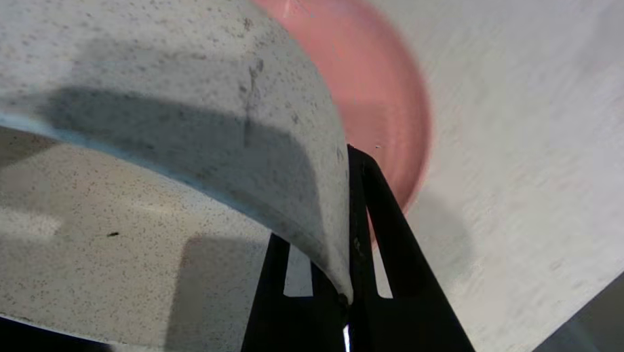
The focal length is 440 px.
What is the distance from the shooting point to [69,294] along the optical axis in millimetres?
157

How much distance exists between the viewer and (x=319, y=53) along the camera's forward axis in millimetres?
273

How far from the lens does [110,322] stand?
16.1 cm

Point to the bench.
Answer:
(568,101)

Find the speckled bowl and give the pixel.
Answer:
(79,134)

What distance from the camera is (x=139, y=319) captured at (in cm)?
16.3

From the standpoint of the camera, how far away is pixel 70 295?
0.157 m

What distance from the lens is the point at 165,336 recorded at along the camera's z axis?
0.538 ft

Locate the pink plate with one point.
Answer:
(370, 73)

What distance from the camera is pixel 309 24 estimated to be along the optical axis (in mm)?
275
